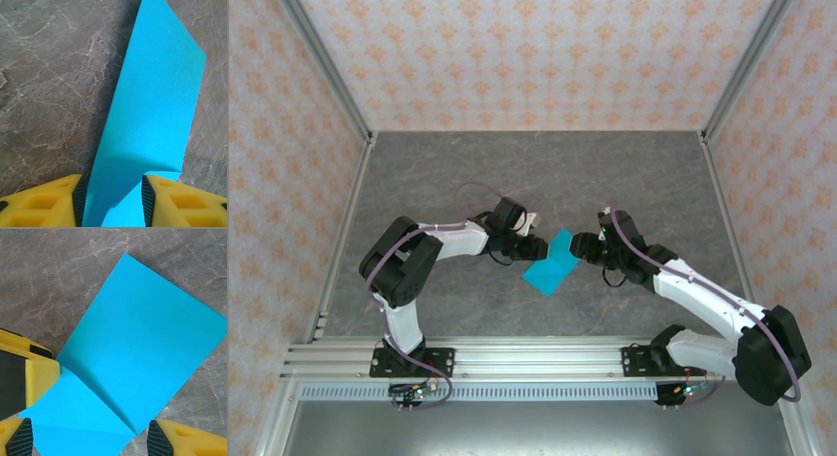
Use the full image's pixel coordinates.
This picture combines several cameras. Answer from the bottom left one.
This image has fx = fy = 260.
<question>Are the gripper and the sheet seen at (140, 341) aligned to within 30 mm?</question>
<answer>No.</answer>
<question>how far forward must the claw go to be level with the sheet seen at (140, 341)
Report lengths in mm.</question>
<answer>That'd be 107 mm.</answer>
